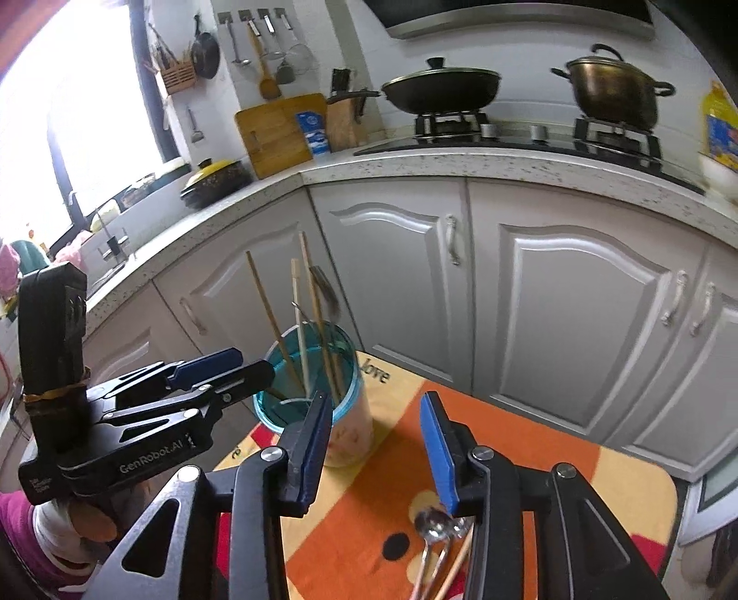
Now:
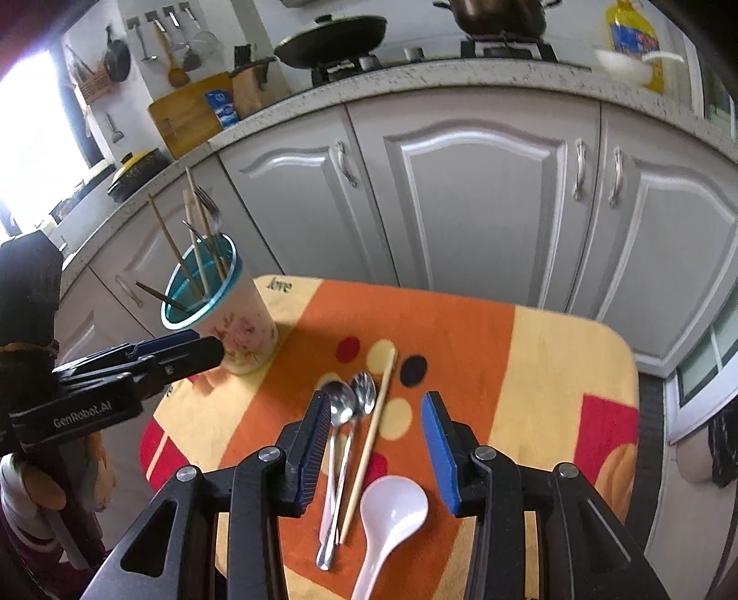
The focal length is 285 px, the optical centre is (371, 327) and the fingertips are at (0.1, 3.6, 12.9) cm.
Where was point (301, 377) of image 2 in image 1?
[395, 489]
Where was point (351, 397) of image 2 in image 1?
[449, 522]
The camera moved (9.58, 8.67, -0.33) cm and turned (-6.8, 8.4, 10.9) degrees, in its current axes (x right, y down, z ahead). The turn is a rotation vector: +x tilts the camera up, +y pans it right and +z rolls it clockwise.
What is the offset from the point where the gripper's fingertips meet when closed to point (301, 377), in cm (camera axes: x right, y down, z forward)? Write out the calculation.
In image 1: (395, 489)
Lens distortion: too large to triangulate
Depth ~ 31.2 cm
Right of the camera ~ -7.9 cm
Down from the camera ~ 5.7 cm
From the fingertips = (right, down, depth) - fingertips = (-7.9, 5.7, 31.2) - (0.1, 3.6, 12.9) = (-8.0, 2.1, 18.3) cm
Between the fingers? no
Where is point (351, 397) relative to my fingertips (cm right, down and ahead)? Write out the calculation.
In image 1: (449, 522)
Lens distortion: too large to triangulate
Depth ~ 26.9 cm
Right of the camera = (x - centre x) * depth / focal length = (351 - 371) * 26.9 / 285 = -1.9 cm
Down from the camera = (y - centre y) * depth / focal length = (397 - 327) * 26.9 / 285 = 6.6 cm
From the fingertips = (right, down, depth) - fingertips = (-1.9, 6.6, 26.9) - (0.1, 3.6, 12.9) = (-2.0, 3.0, 14.0) cm
Between the fingers? no
